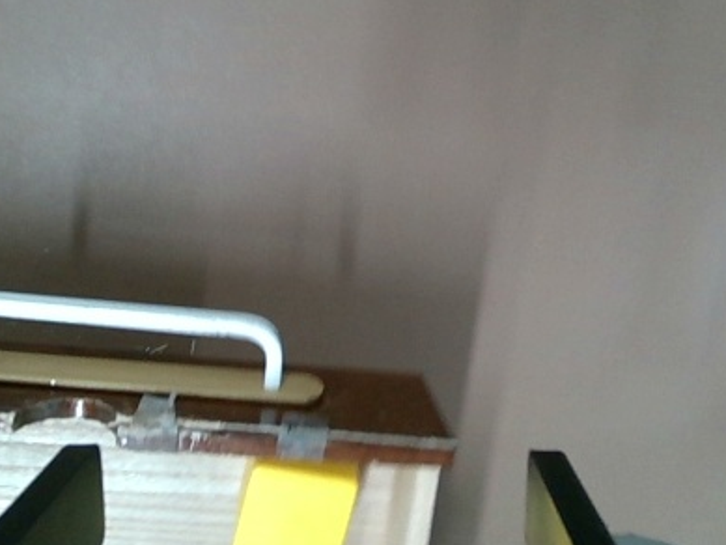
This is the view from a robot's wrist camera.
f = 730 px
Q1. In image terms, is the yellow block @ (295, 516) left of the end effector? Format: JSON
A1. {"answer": true}

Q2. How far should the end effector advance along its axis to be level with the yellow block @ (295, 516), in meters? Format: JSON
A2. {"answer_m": 0.154}

